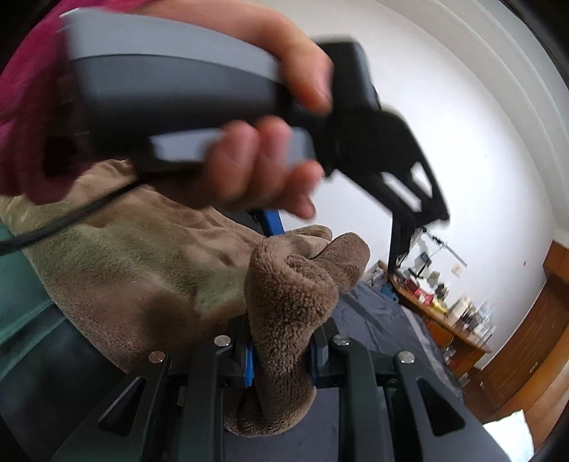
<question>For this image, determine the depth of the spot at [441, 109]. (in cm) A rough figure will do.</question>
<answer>120 cm.</answer>
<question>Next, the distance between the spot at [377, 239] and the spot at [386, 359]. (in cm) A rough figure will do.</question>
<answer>175 cm.</answer>
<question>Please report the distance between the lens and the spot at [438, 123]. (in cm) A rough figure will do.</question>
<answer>126 cm.</answer>
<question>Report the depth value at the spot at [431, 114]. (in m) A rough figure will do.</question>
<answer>1.24 m.</answer>
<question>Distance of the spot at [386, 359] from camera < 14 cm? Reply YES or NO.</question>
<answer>YES.</answer>
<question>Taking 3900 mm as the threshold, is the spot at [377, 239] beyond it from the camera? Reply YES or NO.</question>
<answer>NO.</answer>
